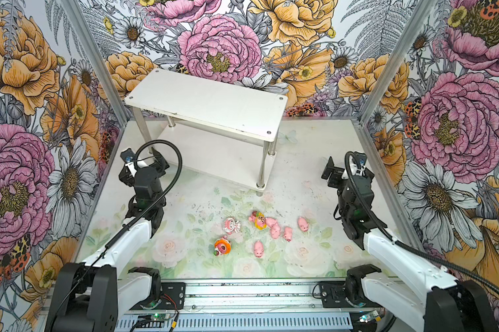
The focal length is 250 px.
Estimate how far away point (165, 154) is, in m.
1.091
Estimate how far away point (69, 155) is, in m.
0.849
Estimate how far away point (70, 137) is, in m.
0.856
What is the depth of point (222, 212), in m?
0.925
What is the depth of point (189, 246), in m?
0.861
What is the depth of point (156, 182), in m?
0.649
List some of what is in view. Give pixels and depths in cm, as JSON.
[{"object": "pink bear orange donut toy", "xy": [222, 246], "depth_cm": 80.8}, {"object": "white hooded pink doll toy", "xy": [230, 225], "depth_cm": 85.5}, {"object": "pink bear yellow flower toy", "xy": [259, 218], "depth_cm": 87.6}, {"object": "pink pig toy", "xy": [273, 222], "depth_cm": 88.4}, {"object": "pink pig toy front", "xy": [258, 247], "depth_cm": 82.6}, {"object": "pink pig toy left pair", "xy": [275, 230], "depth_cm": 85.2}]
